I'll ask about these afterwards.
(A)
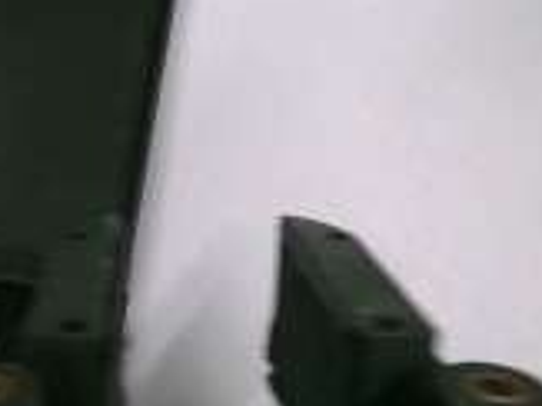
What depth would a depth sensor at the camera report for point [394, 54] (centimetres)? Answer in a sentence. The depth is 18.0 centimeters.
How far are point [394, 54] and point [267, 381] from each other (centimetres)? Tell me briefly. Around 9.0 centimeters, point to point.
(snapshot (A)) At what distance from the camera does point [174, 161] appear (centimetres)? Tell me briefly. 14.8 centimeters.
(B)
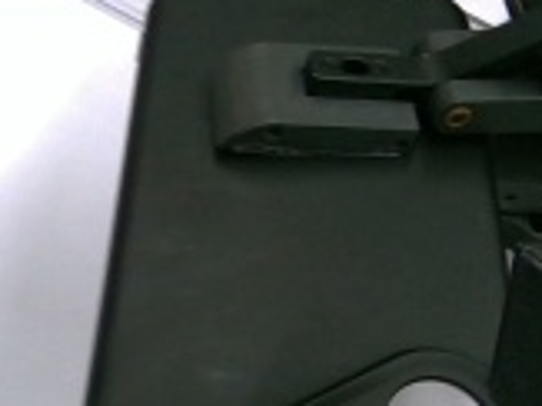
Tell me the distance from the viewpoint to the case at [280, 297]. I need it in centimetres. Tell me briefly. Roughly 13.5 centimeters from the viewpoint.
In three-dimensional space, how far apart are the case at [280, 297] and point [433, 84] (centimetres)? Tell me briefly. Just about 5.5 centimeters.
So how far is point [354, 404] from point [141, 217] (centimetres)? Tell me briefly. 5.3 centimeters
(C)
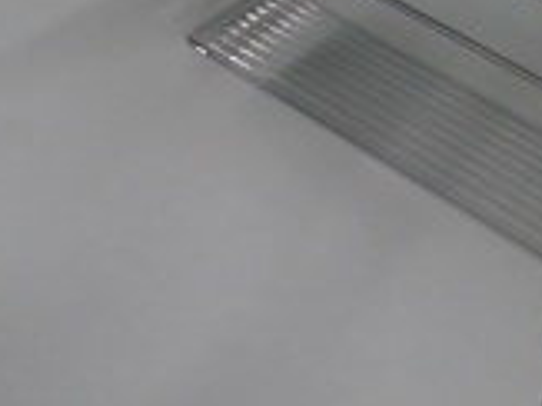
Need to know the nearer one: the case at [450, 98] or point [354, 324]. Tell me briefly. point [354, 324]
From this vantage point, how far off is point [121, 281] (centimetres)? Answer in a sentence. Point [121, 281] sits about 27.4 centimeters away.
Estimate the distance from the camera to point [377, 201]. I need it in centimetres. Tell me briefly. Approximately 34.8 centimeters.
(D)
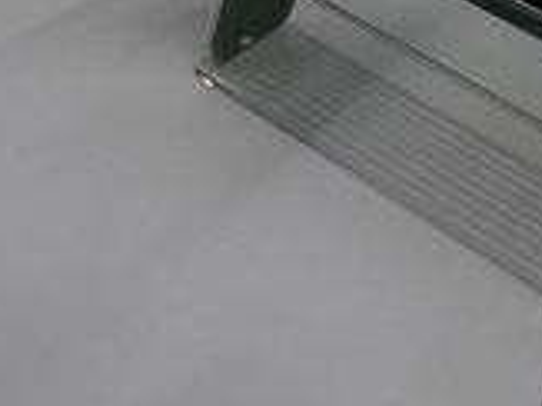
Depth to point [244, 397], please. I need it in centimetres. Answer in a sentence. The camera is 27.0 centimeters from point [244, 397].
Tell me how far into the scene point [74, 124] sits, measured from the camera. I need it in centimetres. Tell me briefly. Roughly 35.0 centimeters.
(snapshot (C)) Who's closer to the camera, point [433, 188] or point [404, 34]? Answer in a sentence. Point [433, 188] is closest.
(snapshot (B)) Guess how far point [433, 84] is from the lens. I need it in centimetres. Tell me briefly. Roughly 15.5 centimeters.
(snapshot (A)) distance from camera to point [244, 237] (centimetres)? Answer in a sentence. The camera is 14.3 centimeters from point [244, 237].
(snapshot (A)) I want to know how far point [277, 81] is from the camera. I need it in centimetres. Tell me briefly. 16.7 centimeters, roughly.
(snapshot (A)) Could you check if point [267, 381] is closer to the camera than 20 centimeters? Yes
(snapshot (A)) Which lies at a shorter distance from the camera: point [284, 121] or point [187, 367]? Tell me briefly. Should be point [187, 367].
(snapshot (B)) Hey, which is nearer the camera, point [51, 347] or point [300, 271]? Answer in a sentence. Point [300, 271] is nearer the lens.
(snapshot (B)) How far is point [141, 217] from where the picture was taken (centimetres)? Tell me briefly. About 14.1 centimeters from the camera.
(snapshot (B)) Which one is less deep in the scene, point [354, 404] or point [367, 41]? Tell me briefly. Closer: point [354, 404]
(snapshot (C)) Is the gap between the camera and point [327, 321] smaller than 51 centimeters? Yes
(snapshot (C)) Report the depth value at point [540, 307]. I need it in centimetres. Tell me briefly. 32.9 centimeters or so.
